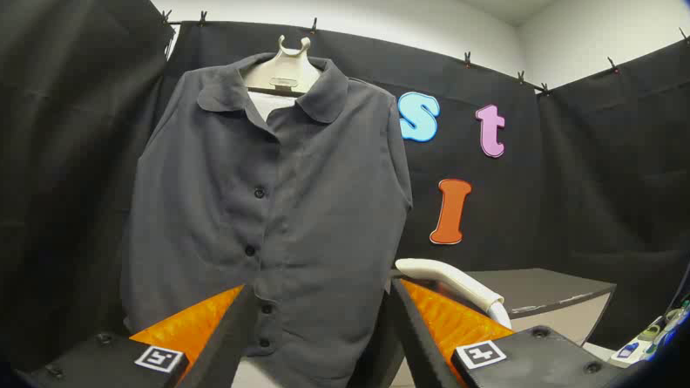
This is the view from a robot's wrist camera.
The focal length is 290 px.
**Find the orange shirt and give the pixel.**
not in this picture

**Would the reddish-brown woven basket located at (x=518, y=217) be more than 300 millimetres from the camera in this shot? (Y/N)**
reddish-brown woven basket not visible

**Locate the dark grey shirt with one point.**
(x=273, y=212)

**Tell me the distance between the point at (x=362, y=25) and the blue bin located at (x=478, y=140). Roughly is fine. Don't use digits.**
not in the image

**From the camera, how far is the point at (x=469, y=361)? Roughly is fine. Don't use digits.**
sixty-nine millimetres

